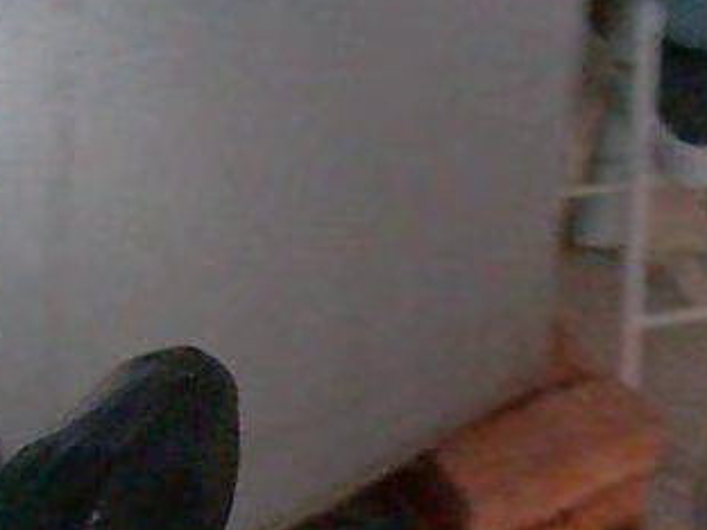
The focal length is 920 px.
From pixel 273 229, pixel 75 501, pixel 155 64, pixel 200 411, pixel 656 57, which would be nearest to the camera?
pixel 75 501

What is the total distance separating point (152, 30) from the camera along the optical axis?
1.533 ft

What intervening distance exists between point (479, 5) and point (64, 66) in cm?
25.0

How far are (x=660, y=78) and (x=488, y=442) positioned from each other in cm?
37.9

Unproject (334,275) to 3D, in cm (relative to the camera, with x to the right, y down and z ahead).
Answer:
(-1.2, 0.8, 60.7)

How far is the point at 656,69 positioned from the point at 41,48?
0.54m

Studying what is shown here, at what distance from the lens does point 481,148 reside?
0.63 meters

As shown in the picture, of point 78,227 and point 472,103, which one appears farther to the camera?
point 472,103

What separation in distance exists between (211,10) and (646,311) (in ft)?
2.81

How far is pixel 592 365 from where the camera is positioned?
85.3 cm

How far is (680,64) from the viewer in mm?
886

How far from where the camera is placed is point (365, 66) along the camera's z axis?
1.789ft

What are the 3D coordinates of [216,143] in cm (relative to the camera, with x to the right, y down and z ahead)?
(-7.2, -6.4, 51.4)

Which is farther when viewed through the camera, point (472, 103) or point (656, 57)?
point (656, 57)

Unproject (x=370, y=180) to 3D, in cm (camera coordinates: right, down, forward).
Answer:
(1.2, -5.2, 58.7)

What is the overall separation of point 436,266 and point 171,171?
0.23m

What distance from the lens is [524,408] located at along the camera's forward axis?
0.81 metres

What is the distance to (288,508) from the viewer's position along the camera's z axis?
2.294ft

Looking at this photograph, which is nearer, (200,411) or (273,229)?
(200,411)

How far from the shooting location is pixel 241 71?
50.3cm

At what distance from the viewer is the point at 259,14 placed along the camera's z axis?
49.4 centimetres

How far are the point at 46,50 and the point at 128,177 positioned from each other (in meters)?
0.07

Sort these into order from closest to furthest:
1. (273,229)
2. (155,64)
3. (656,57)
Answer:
(155,64) < (273,229) < (656,57)
